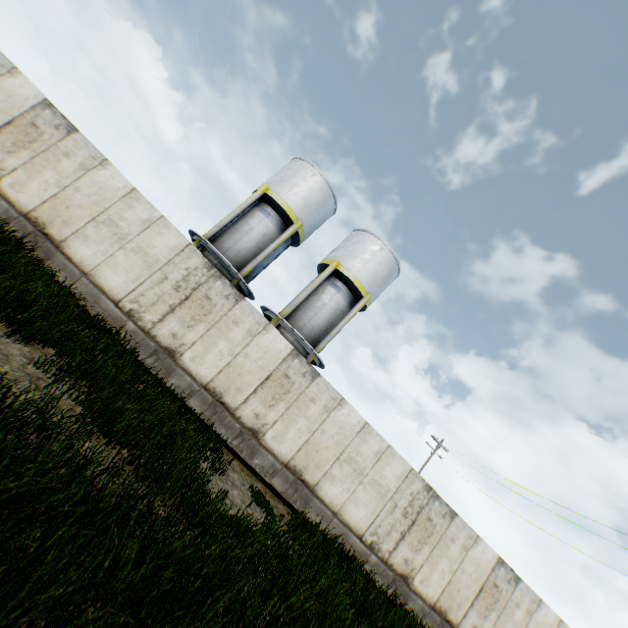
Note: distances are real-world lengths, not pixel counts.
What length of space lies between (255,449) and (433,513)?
272 inches

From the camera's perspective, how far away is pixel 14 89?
9.59m

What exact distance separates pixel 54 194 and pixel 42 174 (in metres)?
0.71

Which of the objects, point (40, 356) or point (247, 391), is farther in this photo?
point (247, 391)

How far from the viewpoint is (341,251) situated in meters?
18.5

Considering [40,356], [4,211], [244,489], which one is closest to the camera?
[40,356]

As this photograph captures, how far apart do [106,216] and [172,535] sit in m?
9.52

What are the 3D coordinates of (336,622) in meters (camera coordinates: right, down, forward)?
(0.40, 5.61, 5.71)

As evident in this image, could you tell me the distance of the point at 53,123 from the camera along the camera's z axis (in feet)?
32.0

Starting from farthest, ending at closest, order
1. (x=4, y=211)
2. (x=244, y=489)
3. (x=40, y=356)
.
(x=4, y=211), (x=244, y=489), (x=40, y=356)

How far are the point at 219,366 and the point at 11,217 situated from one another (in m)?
7.42

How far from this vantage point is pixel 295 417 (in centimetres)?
1054

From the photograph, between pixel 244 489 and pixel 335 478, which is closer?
pixel 244 489

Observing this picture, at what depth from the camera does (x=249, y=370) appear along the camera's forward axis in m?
10.4

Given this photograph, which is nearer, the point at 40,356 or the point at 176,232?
the point at 40,356

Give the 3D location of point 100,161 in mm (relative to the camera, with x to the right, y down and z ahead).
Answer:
(-6765, -4837, 9953)

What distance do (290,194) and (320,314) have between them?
6.82 meters

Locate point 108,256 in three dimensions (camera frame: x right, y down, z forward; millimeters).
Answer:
(-6363, -1777, 9719)

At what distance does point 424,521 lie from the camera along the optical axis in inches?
441

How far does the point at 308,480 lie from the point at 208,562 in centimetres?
683

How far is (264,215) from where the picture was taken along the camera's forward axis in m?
17.4

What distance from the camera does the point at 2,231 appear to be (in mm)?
8461

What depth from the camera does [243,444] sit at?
10031mm
